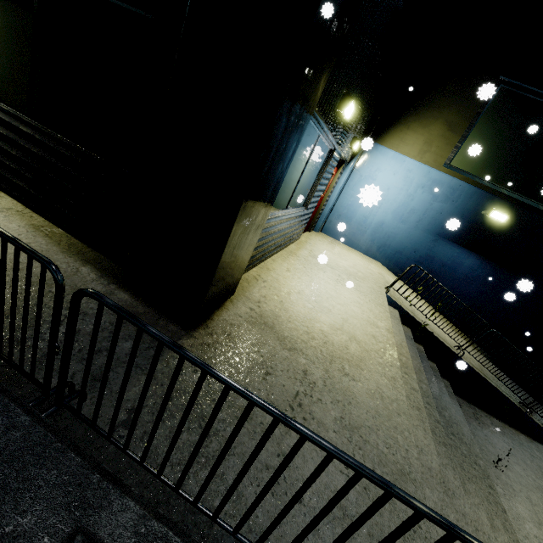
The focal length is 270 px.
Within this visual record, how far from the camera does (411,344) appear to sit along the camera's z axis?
6.18 m

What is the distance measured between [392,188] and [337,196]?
1887mm

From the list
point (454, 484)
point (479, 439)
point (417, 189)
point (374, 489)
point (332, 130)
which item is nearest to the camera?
point (374, 489)

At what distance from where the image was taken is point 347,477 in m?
2.09

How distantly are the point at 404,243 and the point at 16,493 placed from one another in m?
10.6

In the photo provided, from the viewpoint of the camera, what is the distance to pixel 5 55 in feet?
10.3

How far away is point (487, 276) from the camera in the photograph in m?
9.16

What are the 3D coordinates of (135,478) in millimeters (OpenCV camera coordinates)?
(-771, 1175, 1538)

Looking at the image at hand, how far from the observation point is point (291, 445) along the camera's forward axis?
2127mm

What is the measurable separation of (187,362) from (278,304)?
1880 millimetres

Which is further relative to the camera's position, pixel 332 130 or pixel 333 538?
pixel 332 130

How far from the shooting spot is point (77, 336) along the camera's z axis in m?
2.17

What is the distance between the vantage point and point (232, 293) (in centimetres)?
360

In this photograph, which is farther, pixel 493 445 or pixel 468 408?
pixel 468 408

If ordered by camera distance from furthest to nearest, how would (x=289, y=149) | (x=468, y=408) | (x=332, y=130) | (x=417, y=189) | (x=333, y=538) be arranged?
(x=417, y=189), (x=468, y=408), (x=332, y=130), (x=289, y=149), (x=333, y=538)

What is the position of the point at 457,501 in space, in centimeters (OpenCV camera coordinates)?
(204, 252, 297)

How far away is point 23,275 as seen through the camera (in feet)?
8.16

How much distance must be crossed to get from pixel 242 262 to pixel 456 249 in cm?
899

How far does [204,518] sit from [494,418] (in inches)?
326

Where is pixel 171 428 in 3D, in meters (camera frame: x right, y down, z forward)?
(-0.68, 1.08, 1.86)

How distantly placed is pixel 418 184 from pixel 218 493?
33.2ft

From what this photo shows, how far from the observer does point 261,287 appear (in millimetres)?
4297

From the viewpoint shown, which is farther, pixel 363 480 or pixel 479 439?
pixel 479 439
